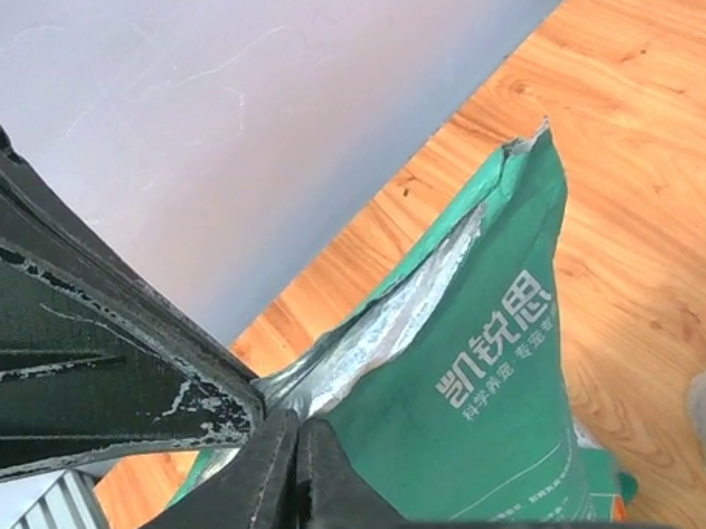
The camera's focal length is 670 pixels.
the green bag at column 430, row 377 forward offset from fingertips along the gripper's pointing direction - 1.1 centimetres
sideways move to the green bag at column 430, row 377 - Right 3.0 centimetres
